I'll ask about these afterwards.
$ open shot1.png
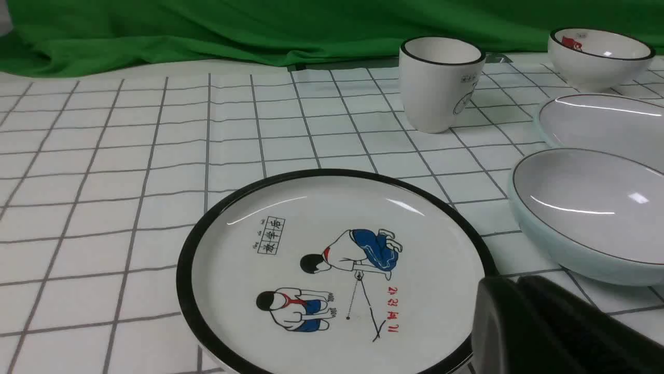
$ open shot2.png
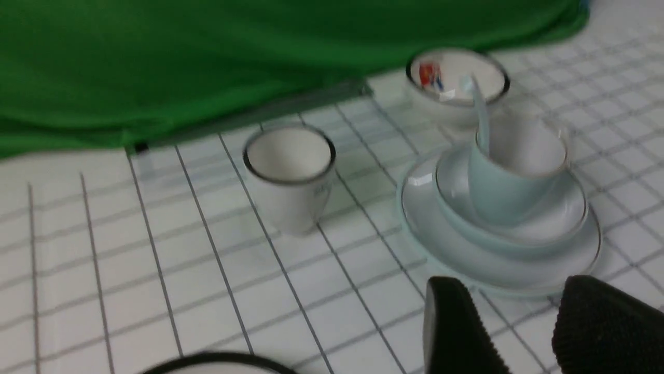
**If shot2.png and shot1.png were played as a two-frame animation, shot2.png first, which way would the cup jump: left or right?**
right

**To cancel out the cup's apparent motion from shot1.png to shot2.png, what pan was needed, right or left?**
left

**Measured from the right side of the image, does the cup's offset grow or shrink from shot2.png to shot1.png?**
shrink

